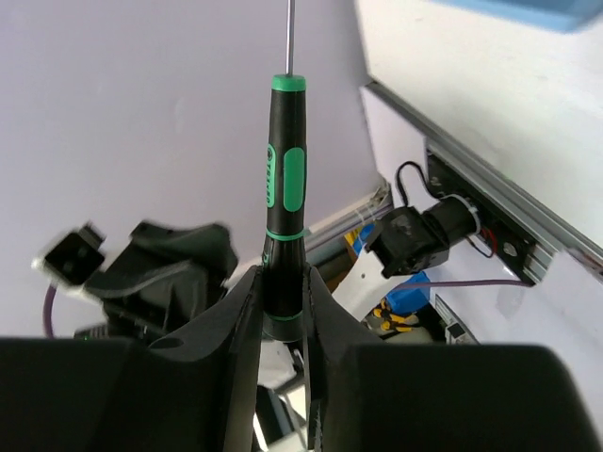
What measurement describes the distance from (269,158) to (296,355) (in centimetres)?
56.1

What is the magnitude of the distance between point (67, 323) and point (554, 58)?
933mm

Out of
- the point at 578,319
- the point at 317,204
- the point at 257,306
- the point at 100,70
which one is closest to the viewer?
the point at 257,306

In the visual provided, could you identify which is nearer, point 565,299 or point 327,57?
point 565,299

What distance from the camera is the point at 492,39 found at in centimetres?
32.8

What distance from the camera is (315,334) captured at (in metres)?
0.08

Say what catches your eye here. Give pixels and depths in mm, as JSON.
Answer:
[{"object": "screwdriver", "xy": [285, 178], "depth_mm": 115}]

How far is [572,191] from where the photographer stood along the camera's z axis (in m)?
0.33

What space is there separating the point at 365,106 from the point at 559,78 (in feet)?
1.44

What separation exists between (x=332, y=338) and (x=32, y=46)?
22.48 inches

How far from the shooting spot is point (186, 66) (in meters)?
0.54

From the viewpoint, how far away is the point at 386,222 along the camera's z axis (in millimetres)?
491

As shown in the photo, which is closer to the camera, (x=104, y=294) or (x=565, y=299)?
(x=104, y=294)

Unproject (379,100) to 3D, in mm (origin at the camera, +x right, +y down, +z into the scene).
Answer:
(131, -222, 622)

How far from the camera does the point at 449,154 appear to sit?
1.658 feet

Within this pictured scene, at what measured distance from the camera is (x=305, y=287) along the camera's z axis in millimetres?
116

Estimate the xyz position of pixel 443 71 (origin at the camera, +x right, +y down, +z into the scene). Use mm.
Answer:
(163, -185, 422)

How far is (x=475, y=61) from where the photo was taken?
1.194ft
